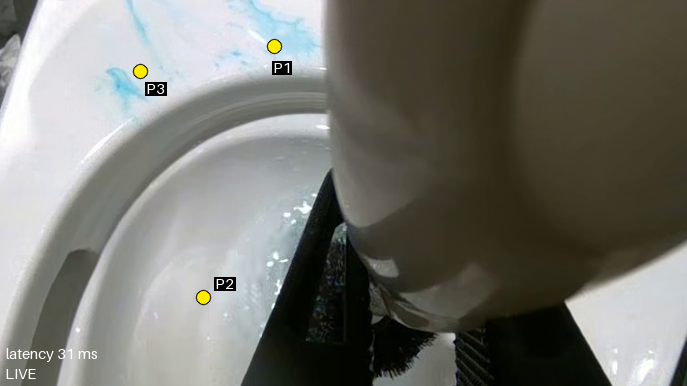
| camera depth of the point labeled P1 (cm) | 31.7 |
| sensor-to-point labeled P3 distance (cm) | 32.0 |
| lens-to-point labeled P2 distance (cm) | 42.7 |
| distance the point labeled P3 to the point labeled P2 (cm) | 18.1 |
